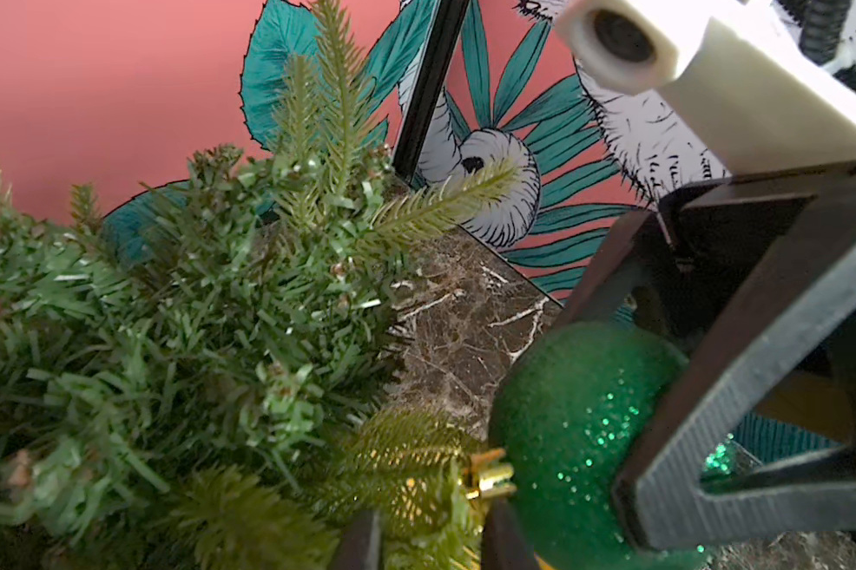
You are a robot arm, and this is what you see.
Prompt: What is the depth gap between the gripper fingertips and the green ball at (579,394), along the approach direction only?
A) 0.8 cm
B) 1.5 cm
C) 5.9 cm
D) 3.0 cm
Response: D) 3.0 cm

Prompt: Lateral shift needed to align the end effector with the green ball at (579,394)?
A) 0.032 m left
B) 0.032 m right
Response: B) 0.032 m right

